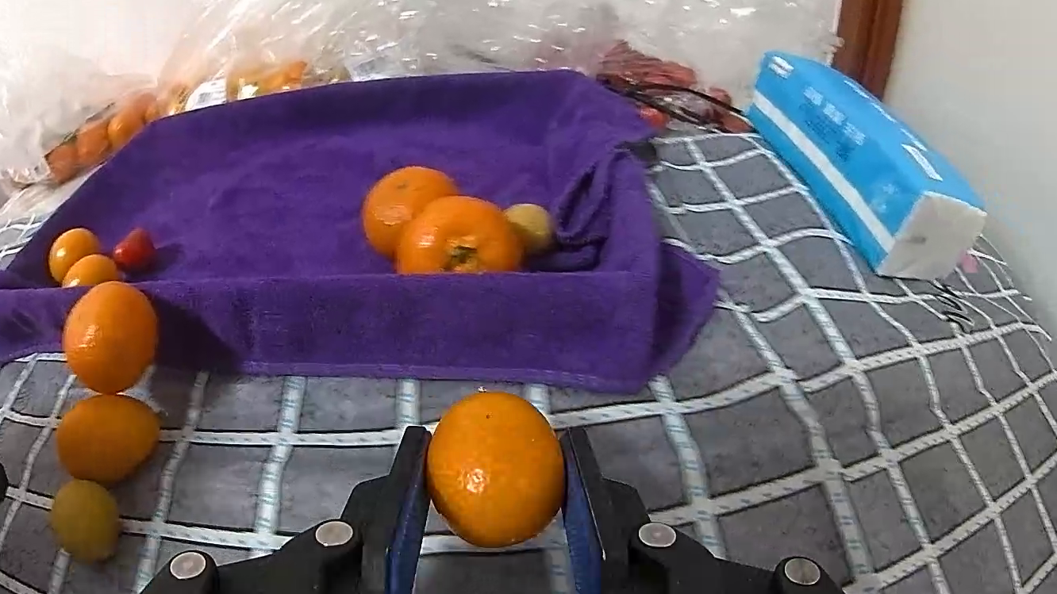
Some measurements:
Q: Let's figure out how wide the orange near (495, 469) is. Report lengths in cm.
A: around 3.0 cm
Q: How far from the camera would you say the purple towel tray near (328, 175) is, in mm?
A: around 262 mm
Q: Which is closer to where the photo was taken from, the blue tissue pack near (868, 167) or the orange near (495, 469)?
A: the orange
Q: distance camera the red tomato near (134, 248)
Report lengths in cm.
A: around 19.7 cm
